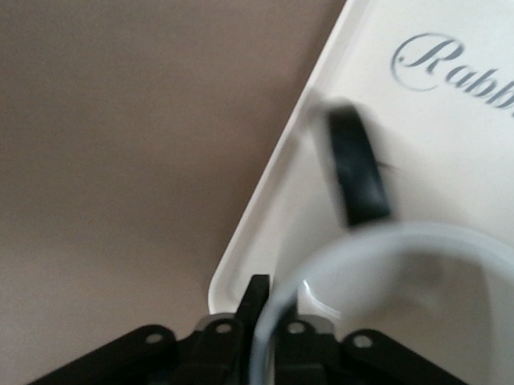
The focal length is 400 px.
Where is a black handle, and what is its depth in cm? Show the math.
Position in the image: (366, 201)
Edges: (335, 168), (375, 158)
Apparent size = sqrt((375 - 335)^2 + (168 - 158)^2) = 41 px
Real size ≈ 1.3 cm
Depth = focal length * real size / apparent size = 400 * 1.3 / 41 = 12.7 cm
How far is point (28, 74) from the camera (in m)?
0.191
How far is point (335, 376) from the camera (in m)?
0.107
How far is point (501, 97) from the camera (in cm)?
17.9
